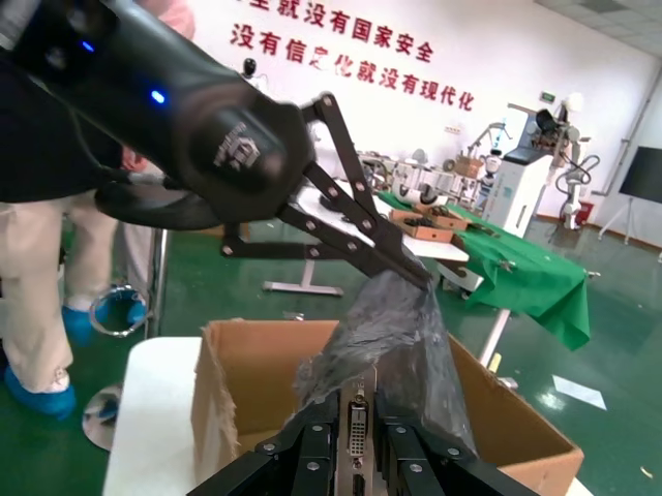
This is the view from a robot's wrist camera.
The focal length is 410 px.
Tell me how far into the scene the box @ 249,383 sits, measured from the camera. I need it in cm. 48.7 centimeters
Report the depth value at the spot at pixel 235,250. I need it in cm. 24.7 centimeters
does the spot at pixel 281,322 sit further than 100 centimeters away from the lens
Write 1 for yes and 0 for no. 0
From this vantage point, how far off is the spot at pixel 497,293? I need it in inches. 66.0 inches
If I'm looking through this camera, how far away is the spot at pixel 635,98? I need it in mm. 7830 millimeters
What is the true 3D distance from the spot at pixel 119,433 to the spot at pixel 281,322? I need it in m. 0.235 meters
